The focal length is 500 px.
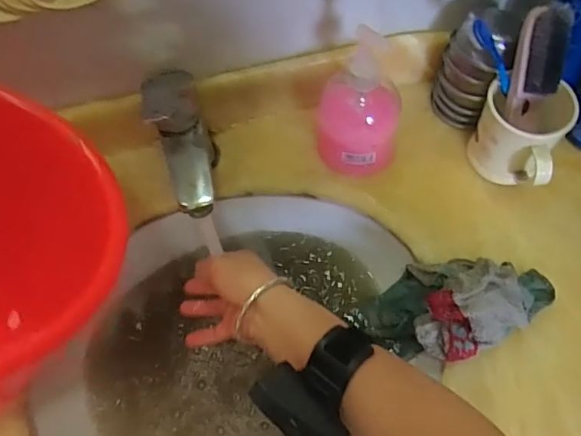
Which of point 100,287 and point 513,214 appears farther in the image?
point 513,214

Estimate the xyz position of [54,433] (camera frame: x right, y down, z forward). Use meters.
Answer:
(-0.234, 0.214, 0.503)

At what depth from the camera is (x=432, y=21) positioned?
1.725 feet

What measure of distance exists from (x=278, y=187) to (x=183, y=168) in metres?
0.123

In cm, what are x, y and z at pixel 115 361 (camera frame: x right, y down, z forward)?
(-19.2, 15.7, 55.3)

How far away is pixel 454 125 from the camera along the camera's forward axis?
564 mm

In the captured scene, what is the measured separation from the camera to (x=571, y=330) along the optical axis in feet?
1.512

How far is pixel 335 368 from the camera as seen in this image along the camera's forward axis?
359mm

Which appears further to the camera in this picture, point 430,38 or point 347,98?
point 430,38

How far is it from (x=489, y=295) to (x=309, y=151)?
24.1 cm

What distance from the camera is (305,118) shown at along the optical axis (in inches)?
21.75

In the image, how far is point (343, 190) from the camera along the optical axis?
550 millimetres

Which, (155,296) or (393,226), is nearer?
(393,226)

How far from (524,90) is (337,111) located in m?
0.178

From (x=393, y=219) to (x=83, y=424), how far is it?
384mm

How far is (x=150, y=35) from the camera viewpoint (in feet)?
1.549

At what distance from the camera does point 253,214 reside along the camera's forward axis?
1.999 feet

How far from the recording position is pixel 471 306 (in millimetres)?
428

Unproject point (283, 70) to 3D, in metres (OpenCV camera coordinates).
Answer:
(-0.008, -0.158, 0.532)

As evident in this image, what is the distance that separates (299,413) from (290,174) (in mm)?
279

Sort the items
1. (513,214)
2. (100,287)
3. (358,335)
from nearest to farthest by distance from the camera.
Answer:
(100,287), (358,335), (513,214)

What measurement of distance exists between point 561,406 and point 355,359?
219 millimetres

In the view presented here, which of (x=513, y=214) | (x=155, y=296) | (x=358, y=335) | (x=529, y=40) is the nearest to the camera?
(x=358, y=335)
